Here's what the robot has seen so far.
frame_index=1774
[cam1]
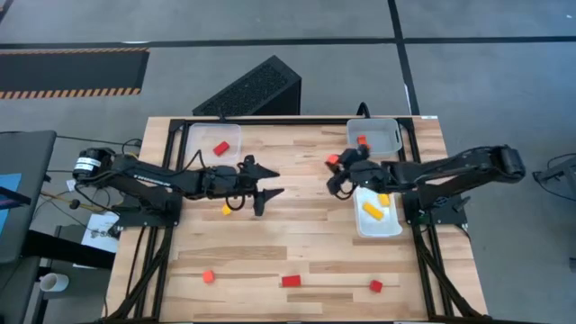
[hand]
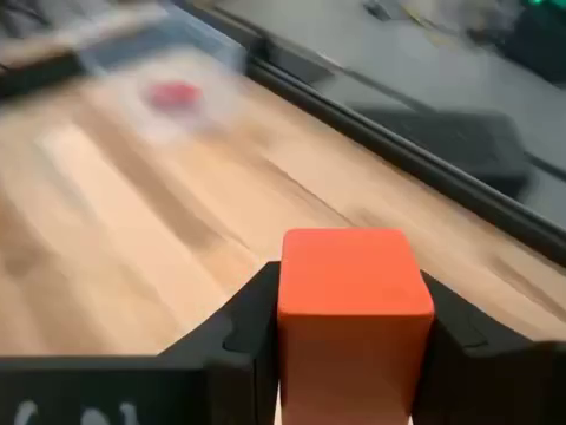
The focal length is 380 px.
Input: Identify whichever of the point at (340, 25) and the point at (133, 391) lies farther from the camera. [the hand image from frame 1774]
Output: point at (340, 25)
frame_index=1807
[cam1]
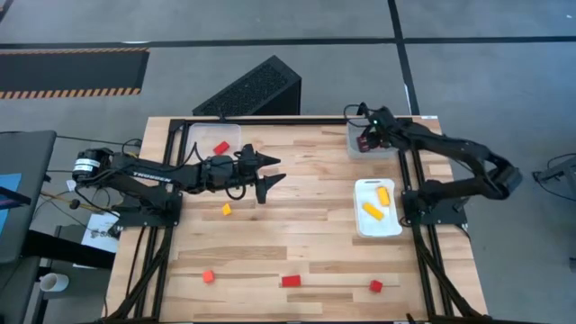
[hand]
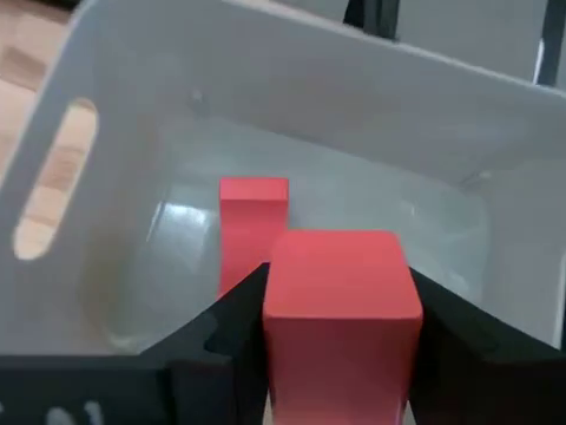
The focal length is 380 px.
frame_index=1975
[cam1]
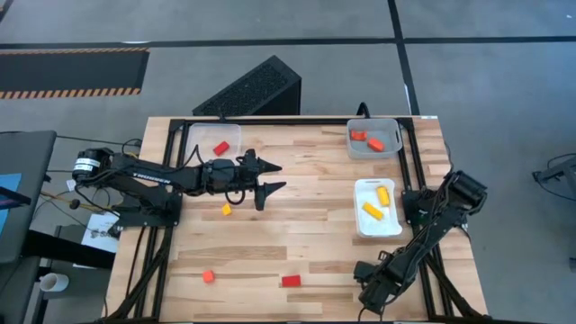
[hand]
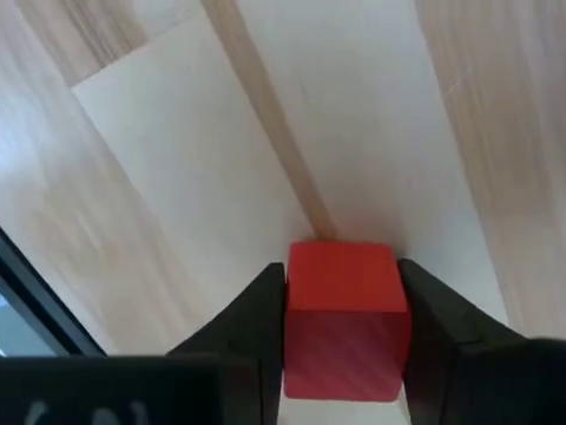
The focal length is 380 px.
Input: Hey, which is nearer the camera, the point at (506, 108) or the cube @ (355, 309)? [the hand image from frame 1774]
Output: cube @ (355, 309)
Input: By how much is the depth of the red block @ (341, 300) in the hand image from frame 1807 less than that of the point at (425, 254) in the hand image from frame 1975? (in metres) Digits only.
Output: 0.030
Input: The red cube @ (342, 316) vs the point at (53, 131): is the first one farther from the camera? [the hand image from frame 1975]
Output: No.
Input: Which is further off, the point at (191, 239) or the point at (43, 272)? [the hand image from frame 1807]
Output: point at (191, 239)
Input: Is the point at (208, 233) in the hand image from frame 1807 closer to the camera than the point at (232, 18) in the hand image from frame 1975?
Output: No.
